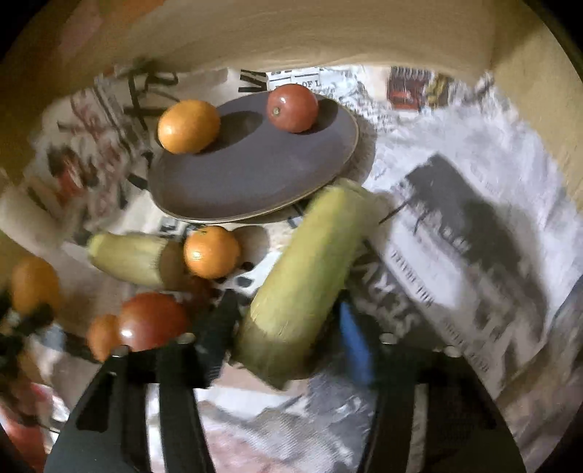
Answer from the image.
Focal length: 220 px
Where along the depth axis is point (159, 358), counting from the camera?
(1) 62 mm
(2) 88 mm

1

Let me know the depth of point (140, 94).
(1) 94 mm
(2) 134 mm
(3) 274 mm
(4) 192 mm

4

Camera-to-point (307, 109) range?
(1) 101 mm
(2) 167 mm

2

how about point (223, 330), is it farther than 160 mm from the camera
(1) No
(2) Yes

1

Taking depth into account, what's the distance between point (369, 404) and point (223, 330)?
(1) 117 mm
(2) 55 mm
(3) 80 mm

3

I'd like the distance from the camera to point (262, 344).
(1) 778 mm
(2) 372 mm
(3) 178 mm
(4) 85 mm

4

